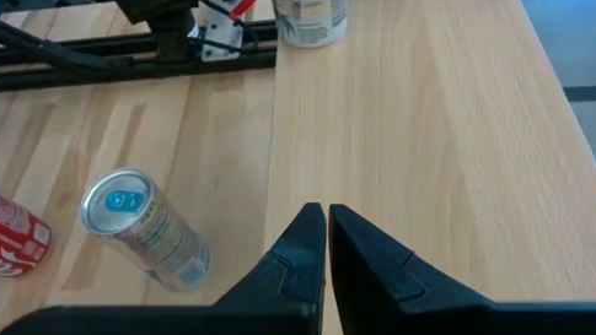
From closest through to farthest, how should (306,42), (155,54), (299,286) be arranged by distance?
(299,286) < (306,42) < (155,54)

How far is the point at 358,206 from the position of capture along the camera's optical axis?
0.24 m

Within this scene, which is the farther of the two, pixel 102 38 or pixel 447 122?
pixel 102 38

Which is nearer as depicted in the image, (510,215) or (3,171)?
(510,215)

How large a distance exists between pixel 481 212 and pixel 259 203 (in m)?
0.24

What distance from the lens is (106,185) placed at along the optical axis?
11.17 inches

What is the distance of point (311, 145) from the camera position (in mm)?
266

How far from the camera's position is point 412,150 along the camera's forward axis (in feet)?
0.83

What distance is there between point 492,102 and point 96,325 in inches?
11.00

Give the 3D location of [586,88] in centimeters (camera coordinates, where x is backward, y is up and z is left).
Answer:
(-143.5, 28.5, -104.6)

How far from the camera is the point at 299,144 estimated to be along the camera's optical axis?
268 millimetres

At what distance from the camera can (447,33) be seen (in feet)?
1.00

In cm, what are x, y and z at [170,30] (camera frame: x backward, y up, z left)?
(-48.3, 16.8, 15.6)

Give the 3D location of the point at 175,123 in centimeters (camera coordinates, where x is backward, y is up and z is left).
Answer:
(-49.0, 5.5, 15.1)

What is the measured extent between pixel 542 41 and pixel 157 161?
169.4cm

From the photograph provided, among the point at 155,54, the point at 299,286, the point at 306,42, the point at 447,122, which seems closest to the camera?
the point at 299,286

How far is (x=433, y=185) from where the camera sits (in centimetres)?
23.9

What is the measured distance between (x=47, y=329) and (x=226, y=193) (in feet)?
1.30

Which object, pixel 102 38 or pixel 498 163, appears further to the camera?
pixel 102 38

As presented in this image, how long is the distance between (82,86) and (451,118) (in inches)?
19.61

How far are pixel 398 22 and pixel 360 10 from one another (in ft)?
0.12

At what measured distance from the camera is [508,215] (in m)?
0.22

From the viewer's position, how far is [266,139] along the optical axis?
0.46 m
